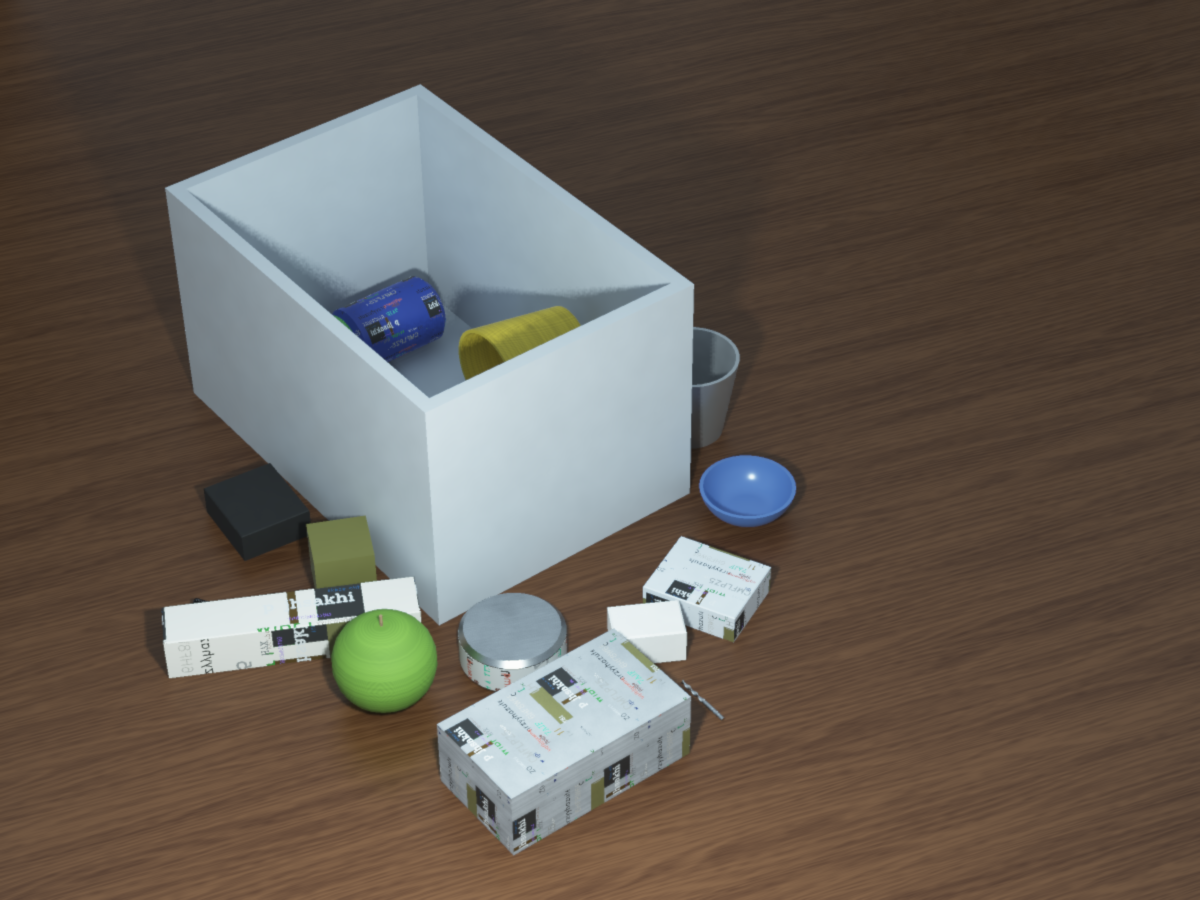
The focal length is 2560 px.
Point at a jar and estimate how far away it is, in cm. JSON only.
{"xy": [396, 318], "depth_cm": 227.5}
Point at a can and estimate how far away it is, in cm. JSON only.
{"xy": [509, 638], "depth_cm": 199.2}
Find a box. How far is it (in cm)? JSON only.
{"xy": [257, 511], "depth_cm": 211.9}
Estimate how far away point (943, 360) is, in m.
2.312
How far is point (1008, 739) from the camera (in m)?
1.953
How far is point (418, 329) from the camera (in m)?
2.287
